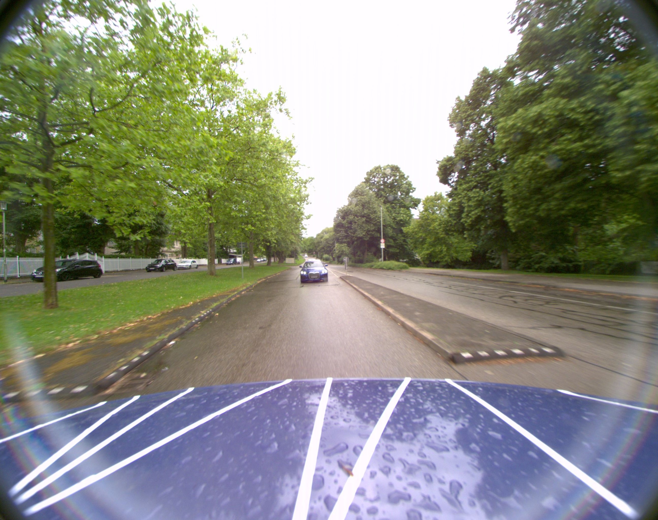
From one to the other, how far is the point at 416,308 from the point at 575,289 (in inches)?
362

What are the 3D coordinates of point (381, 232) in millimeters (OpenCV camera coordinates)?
(9984, -5856, 44766)

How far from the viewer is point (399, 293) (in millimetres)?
10209

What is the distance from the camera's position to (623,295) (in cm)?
868

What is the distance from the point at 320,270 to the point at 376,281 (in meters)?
3.76

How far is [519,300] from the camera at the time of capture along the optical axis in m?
8.26

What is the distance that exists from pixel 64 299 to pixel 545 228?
2185 centimetres

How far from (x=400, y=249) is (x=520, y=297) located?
35390 millimetres

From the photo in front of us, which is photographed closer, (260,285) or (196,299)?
(196,299)

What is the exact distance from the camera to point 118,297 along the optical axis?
923cm

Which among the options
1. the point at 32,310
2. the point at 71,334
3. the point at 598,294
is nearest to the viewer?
the point at 71,334

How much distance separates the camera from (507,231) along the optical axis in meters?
19.0

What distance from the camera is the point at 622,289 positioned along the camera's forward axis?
965 cm

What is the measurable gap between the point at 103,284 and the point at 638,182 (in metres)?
25.1

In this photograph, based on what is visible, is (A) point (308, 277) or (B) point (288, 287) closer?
(B) point (288, 287)

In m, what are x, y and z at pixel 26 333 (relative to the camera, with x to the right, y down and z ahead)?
(-6.65, 1.54, 5.05)

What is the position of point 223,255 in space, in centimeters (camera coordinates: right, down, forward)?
(-3206, -227, 6953)

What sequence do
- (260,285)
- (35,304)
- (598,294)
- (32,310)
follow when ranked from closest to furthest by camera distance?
(32,310) → (35,304) → (598,294) → (260,285)

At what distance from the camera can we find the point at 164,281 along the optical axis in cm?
1484

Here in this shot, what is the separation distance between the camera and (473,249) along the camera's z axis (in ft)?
116

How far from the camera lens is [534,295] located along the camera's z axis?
9.57 m

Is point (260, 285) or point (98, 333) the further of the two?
point (260, 285)

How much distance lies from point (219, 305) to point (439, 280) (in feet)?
44.6
